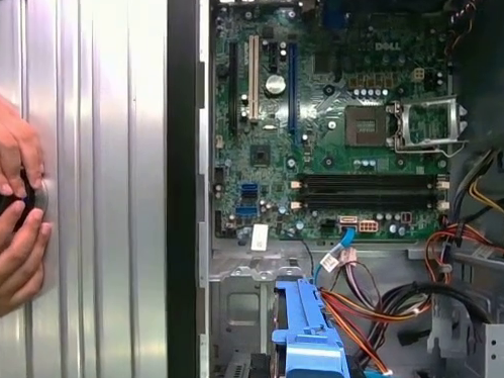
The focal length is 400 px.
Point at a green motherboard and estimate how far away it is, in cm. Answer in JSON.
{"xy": [310, 166], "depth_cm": 42.0}
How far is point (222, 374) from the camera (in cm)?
42.4
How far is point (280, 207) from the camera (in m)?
0.41
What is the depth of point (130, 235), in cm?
44.1
